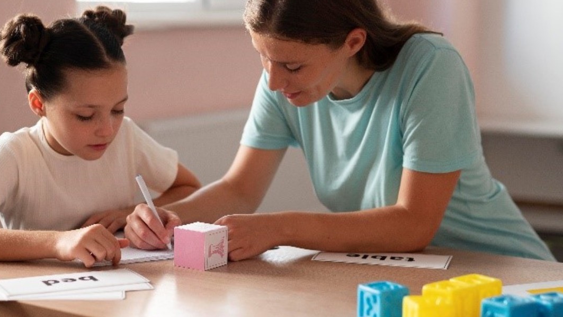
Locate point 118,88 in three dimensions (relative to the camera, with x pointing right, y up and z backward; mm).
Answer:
(-326, 139, -1864)

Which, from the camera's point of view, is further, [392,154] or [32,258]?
[392,154]

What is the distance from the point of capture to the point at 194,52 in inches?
152

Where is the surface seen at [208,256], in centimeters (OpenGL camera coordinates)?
(-12, -16, -153)

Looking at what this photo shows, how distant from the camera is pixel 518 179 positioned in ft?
16.7

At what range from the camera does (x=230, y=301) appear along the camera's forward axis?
1.35m

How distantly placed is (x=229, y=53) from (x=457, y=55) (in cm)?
233

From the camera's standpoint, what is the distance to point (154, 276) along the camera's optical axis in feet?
4.89

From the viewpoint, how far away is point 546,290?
56.0 inches

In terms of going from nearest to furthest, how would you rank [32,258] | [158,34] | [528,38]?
[32,258], [158,34], [528,38]

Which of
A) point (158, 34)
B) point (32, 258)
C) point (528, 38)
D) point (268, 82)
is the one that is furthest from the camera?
point (528, 38)

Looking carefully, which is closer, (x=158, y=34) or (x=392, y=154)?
(x=392, y=154)

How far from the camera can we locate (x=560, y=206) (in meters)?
4.98

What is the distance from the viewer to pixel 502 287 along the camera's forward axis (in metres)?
1.44

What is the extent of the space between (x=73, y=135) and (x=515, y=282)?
0.90m

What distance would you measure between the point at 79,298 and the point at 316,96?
699 millimetres

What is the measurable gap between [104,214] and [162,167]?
0.97 feet

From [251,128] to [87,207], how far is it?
1.37 feet

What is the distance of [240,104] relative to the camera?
4.19 metres

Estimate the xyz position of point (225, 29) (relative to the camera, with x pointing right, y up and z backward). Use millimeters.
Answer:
(-242, 559, -4068)

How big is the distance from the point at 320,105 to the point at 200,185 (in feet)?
1.37

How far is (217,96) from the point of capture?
4.03 m

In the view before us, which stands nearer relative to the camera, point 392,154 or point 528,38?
point 392,154
